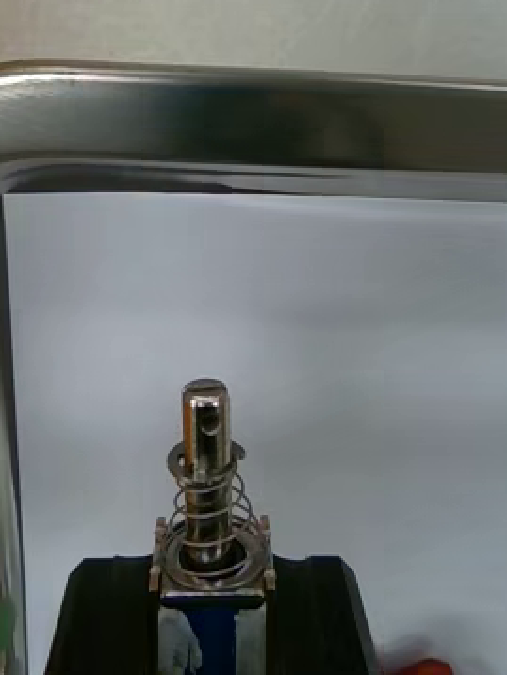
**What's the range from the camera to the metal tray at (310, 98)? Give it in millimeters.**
around 92 millimeters

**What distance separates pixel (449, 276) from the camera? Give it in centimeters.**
around 13.6 centimeters

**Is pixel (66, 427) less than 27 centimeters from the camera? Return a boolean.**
true

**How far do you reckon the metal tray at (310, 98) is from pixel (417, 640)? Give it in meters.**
around 0.127 meters

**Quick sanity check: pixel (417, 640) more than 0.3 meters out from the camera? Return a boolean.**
false

